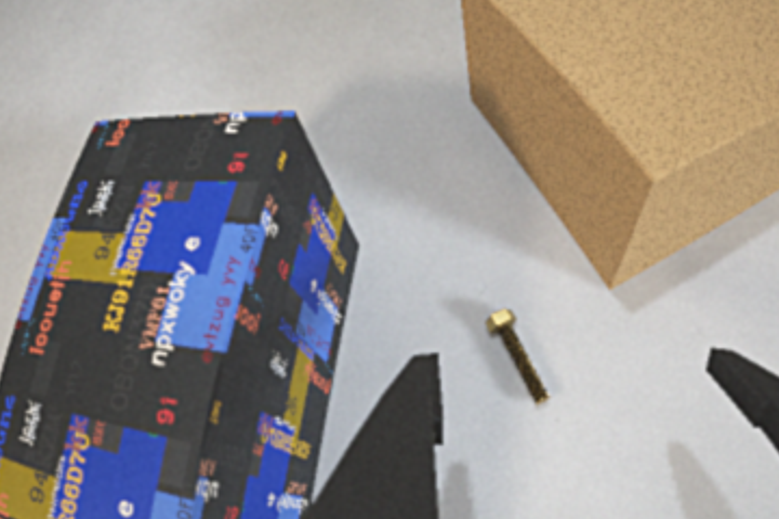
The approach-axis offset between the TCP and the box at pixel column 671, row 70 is 53 millimetres.
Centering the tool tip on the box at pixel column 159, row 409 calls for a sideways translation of 97 millimetres left.
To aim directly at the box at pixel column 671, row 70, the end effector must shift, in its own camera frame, up.
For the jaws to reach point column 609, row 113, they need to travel 16 millimetres right, 53 millimetres up and 44 millimetres forward.
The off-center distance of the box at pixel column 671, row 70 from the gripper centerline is 39 millimetres right.
